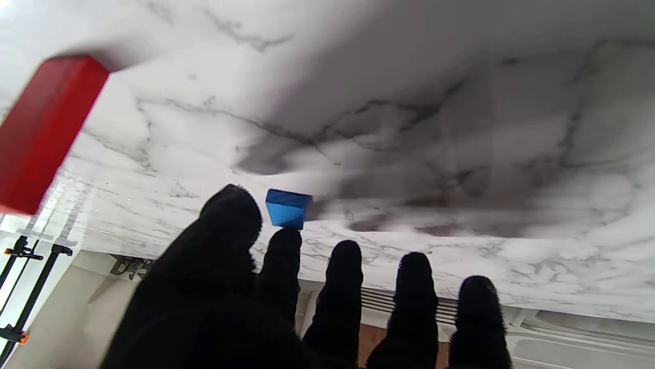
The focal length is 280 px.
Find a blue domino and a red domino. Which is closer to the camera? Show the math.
Blue domino: pixel (285, 203), depth ≈ 13.9 cm
Red domino: pixel (42, 126), depth ≈ 6.6 cm
Compare the depths: 6.6 < 13.9
Answer: red domino
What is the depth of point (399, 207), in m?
0.13
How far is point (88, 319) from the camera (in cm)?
76.2
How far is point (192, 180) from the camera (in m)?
0.15
